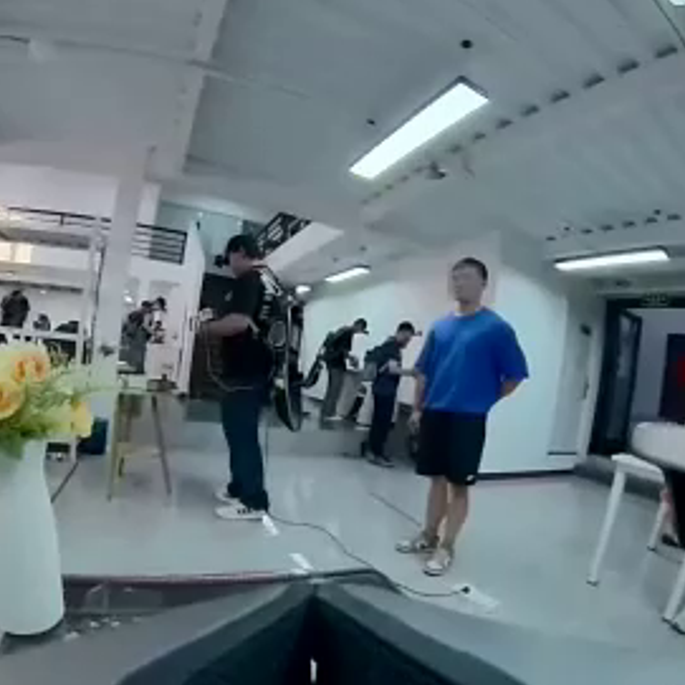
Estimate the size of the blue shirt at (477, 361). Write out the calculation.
Actual span ~ 53.3 cm
Edges: (421, 371), (520, 355)
Span in pixels = sqrt((520 - 421)**2 + (371 - 355)**2) = 100 px
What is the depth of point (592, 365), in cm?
442.1
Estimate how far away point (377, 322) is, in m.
5.352
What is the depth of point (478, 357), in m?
1.819
